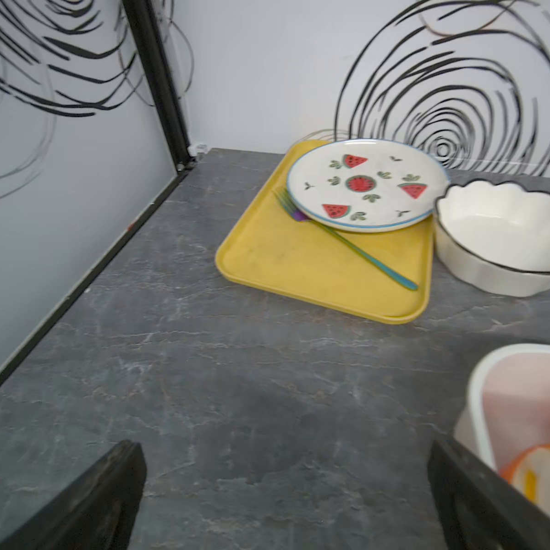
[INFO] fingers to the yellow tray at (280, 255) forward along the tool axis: 261 millimeters
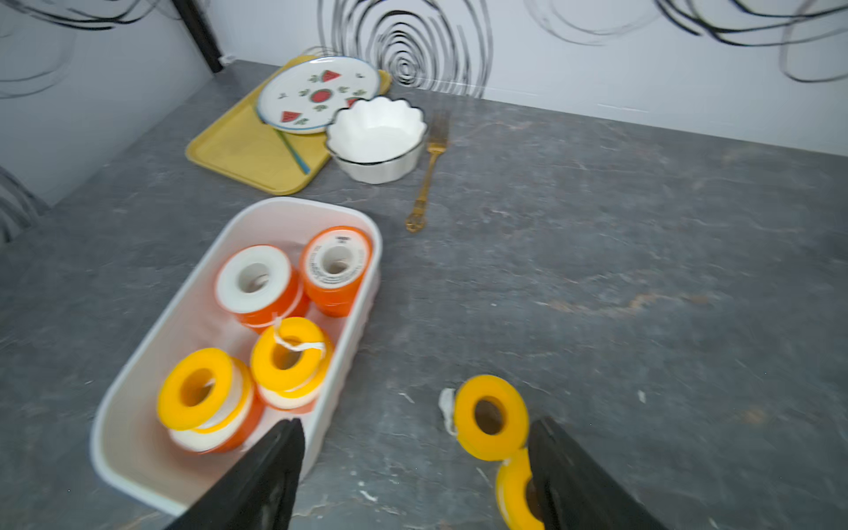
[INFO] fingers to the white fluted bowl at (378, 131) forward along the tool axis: 430 millimeters
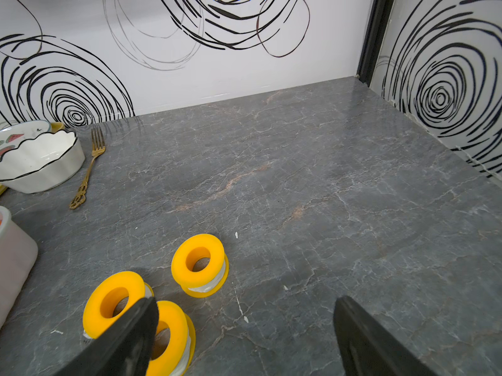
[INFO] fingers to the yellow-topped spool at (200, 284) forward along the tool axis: 83 millimeters
